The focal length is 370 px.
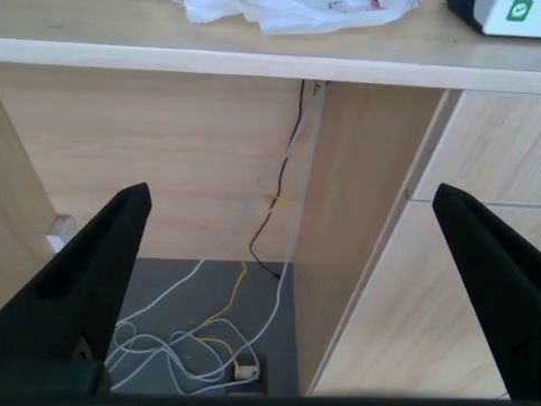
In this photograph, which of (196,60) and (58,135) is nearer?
(196,60)

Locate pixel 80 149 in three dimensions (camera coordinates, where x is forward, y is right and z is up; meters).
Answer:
(0.917, -0.477, 0.132)

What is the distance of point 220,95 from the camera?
2.681ft

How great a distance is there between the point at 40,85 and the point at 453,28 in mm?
813

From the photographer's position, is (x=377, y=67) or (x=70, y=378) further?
(x=377, y=67)

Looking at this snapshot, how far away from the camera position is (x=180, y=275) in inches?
47.08

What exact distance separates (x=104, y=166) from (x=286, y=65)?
806 millimetres

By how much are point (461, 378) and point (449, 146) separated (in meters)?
0.65

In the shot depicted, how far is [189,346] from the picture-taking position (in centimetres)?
106.3

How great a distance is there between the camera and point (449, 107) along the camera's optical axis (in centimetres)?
33.1

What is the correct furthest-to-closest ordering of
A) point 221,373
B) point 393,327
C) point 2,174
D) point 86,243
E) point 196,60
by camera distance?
point 221,373 → point 2,174 → point 393,327 → point 196,60 → point 86,243

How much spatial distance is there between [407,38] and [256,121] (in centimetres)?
57.3

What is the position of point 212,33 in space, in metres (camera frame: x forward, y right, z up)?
(0.299, -0.048, 0.135)

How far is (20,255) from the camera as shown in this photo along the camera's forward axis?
2.976 ft

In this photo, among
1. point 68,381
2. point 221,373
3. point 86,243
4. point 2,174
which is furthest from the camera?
point 221,373

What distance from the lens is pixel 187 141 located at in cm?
90.5

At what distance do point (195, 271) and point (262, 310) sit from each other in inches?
10.01

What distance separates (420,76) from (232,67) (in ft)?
0.48

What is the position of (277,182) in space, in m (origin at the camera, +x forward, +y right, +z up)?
(1.000, 0.015, 0.052)

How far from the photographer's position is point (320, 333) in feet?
2.58

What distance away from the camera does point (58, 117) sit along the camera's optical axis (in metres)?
0.85

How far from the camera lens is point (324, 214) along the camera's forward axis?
786mm
